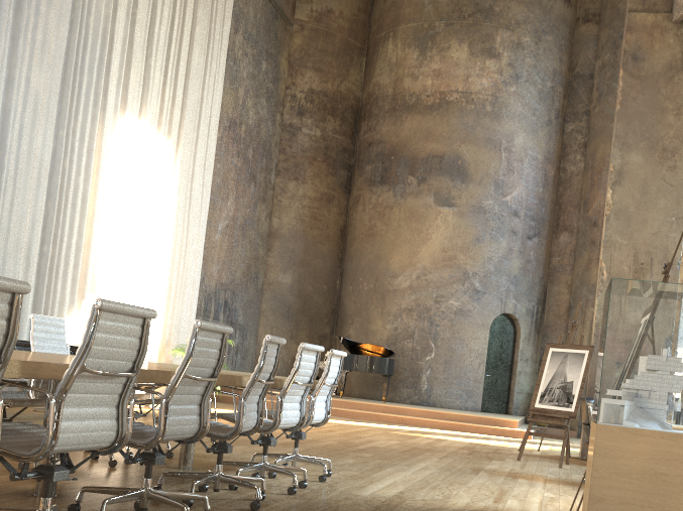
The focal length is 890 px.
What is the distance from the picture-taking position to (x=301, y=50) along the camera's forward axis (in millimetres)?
21662

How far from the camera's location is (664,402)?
2669cm

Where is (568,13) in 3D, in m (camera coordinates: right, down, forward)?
(5.35, -5.65, 21.39)

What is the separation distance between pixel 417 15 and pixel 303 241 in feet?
18.9

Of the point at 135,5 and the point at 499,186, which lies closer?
the point at 135,5

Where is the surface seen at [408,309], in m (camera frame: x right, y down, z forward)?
(1.49, 1.22, 19.73)

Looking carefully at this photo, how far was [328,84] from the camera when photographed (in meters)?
21.9

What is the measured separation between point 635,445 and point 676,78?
367 inches

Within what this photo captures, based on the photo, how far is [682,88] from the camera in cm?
1270

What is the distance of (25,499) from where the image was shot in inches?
183

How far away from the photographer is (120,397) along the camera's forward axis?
12.2 feet

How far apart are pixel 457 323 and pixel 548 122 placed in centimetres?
523

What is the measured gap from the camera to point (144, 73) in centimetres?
1449

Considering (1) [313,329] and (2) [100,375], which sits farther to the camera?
(1) [313,329]

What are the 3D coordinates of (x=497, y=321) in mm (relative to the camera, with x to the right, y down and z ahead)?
(3547, 1483, 19930)

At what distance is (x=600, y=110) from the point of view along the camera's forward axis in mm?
20737

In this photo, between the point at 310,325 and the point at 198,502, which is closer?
the point at 198,502

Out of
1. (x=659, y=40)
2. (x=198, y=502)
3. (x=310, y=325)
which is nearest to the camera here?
(x=198, y=502)

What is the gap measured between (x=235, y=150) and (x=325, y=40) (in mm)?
4727

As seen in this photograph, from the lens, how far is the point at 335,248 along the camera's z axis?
2191 cm

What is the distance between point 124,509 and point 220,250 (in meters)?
13.7

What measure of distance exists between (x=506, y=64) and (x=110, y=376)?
18114 millimetres

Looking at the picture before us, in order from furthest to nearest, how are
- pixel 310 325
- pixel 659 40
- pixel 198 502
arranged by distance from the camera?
pixel 310 325 > pixel 659 40 > pixel 198 502
